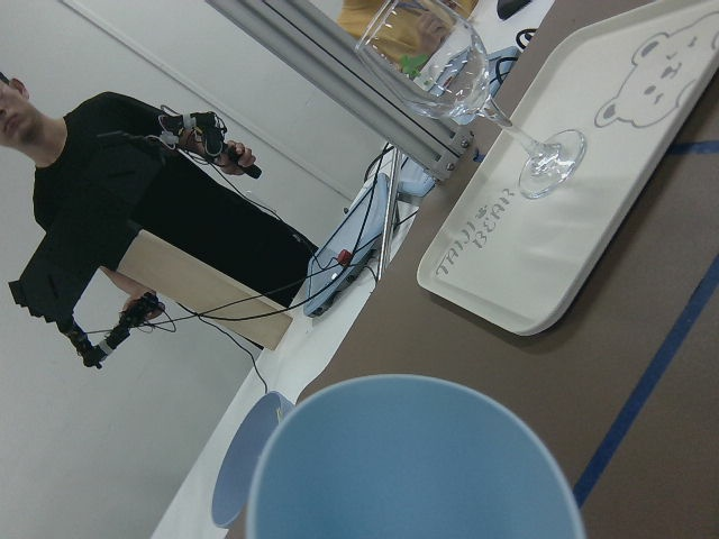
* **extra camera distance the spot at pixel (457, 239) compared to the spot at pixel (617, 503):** 27.0cm
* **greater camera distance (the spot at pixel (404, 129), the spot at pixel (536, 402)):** The spot at pixel (404, 129)
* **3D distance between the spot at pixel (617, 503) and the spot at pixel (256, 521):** 19.2cm
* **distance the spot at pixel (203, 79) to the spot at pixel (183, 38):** 16.9cm
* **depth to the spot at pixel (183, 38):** 212.2cm
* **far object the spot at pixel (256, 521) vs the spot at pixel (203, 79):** The spot at pixel (203, 79)
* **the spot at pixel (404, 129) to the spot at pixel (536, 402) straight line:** 36.5cm
